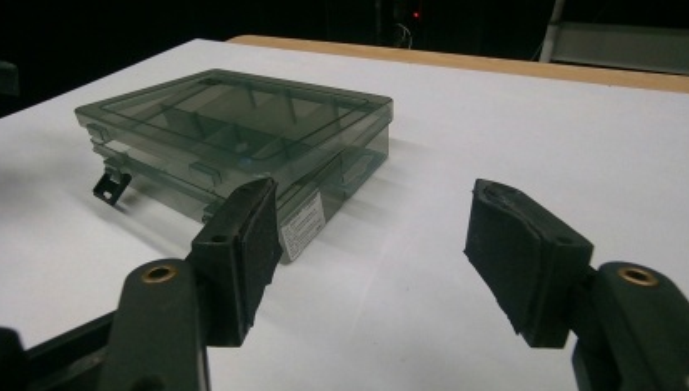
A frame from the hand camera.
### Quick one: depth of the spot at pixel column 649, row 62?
Measured from the camera, the spot at pixel column 649, row 62 is 131.7 centimetres away.

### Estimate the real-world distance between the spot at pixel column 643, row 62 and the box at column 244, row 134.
The vector from the spot at pixel column 643, row 62 to the box at column 244, row 134 has a length of 164.5 centimetres.

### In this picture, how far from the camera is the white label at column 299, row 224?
The white label at column 299, row 224 has a depth from the camera of 20.6 centimetres.

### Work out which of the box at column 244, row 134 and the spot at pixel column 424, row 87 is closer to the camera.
Depth-wise, of the box at column 244, row 134 and the spot at pixel column 424, row 87, the nearer is the box at column 244, row 134.

